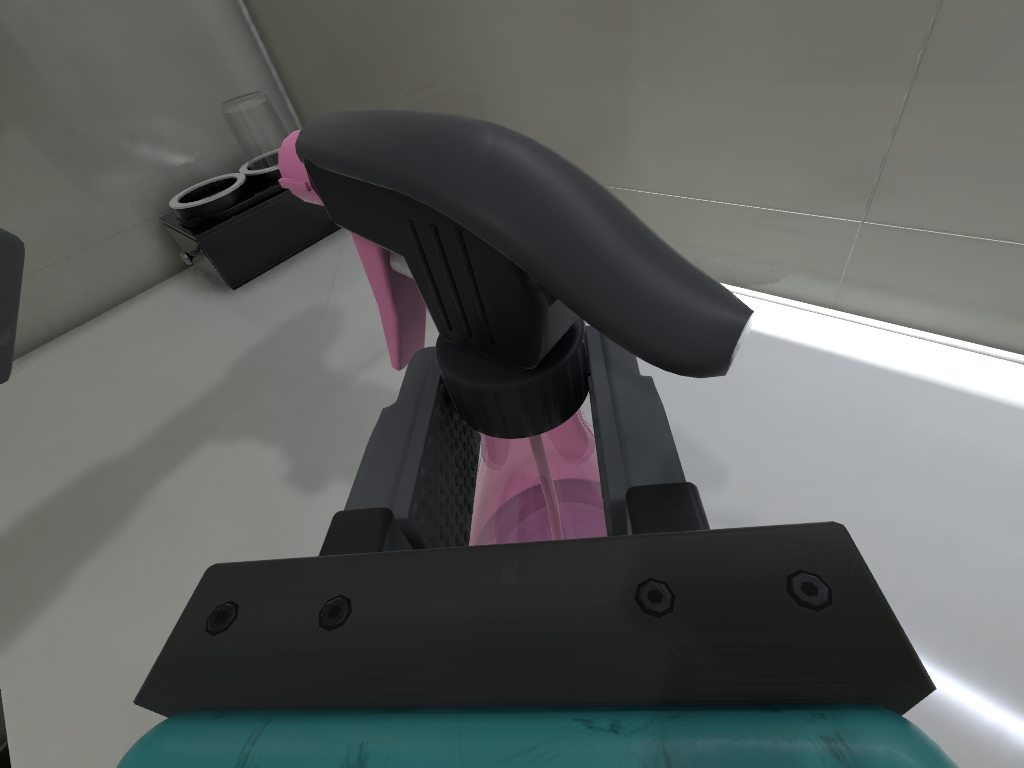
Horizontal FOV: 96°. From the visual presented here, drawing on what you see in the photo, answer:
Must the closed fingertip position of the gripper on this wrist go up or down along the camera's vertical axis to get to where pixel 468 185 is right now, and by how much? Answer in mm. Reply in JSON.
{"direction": "up", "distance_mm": 32}

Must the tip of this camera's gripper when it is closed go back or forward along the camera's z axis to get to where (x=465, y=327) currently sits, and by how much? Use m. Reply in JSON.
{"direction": "back", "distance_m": 0.034}

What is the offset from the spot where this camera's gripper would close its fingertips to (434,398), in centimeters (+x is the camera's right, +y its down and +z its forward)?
(-2.2, 0.2, -2.5)

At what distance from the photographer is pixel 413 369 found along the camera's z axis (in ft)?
0.38

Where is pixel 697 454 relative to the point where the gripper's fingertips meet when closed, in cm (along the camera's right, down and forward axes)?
(12.0, 4.6, 17.9)

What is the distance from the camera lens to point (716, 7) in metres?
0.30

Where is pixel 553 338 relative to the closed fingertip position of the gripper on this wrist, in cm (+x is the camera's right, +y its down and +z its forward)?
(0.4, -1.0, -3.7)

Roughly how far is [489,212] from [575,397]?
0.05 meters

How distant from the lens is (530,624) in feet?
0.19

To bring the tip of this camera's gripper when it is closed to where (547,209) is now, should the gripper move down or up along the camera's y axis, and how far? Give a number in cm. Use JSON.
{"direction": "up", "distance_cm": 2.8}

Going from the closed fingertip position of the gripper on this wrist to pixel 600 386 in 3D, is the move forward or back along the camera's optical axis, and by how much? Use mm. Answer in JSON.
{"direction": "back", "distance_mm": 33}

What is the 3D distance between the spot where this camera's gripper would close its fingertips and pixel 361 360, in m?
0.36

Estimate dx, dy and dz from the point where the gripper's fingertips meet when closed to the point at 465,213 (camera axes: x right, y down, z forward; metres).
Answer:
(-0.011, -0.028, -0.060)

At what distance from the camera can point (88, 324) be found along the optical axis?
644mm

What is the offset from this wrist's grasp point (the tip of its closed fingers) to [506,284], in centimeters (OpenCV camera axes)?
(-0.5, -1.9, -5.1)

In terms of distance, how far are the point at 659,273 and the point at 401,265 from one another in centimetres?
6.1

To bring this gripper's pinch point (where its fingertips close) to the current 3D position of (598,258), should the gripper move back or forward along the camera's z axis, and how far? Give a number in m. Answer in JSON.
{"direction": "back", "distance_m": 0.060}

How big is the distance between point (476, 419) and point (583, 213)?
0.05m

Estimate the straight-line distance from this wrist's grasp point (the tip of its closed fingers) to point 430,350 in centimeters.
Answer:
3.0

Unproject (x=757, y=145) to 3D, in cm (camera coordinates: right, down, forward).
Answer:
(17.9, -17.4, 33.7)
